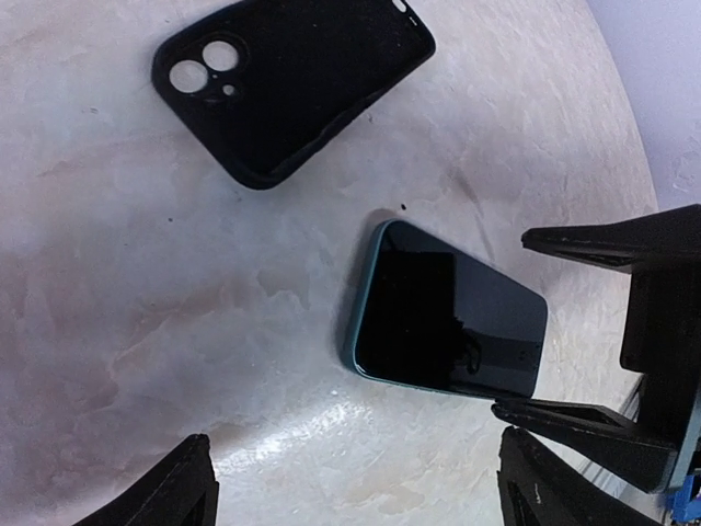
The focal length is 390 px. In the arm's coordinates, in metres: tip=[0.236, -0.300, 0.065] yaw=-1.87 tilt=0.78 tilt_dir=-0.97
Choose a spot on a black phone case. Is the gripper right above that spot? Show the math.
Black phone case: pixel (318, 59)
Spot straight below the gripper: (277, 410)
Offset right in the picture: about 0.014 m
Offset up in the picture: about 0.155 m
Picture right, in the arm's axes = (cos(yaw), sin(yaw)) = (cos(-1.87), sin(-1.87)) = (-0.295, -0.956)
Picture up, in the arm's axes = (-sin(yaw), cos(yaw)) = (0.956, -0.295)
Move = offset right * picture right + offset up * picture up = 0.014 * (-0.295, -0.956) + 0.155 * (0.956, -0.295) = (0.144, -0.059) m
New position = tip + move = (0.236, -0.300) + (0.144, -0.059) = (0.380, -0.359) m
Distance to move = sqrt(0.144^2 + (-0.059)^2) = 0.156 m
Lined up (within 0.02 m)? 0.156 >= 0.02, so no
